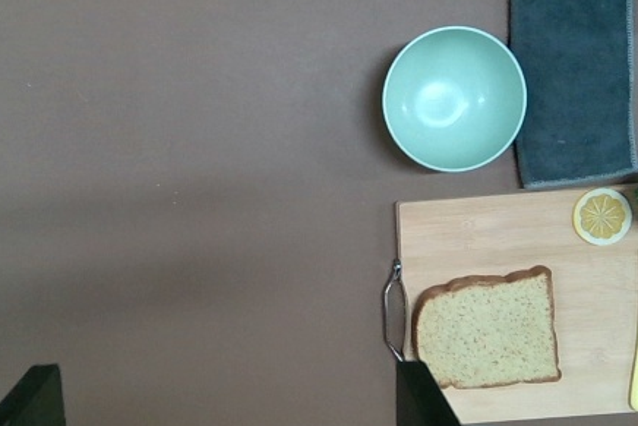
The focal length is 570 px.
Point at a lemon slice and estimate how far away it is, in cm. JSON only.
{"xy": [602, 213], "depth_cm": 56.6}
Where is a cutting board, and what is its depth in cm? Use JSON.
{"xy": [451, 239], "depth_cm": 57.0}
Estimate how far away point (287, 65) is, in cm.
56.7
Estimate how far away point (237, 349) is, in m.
0.586
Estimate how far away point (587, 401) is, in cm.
58.0
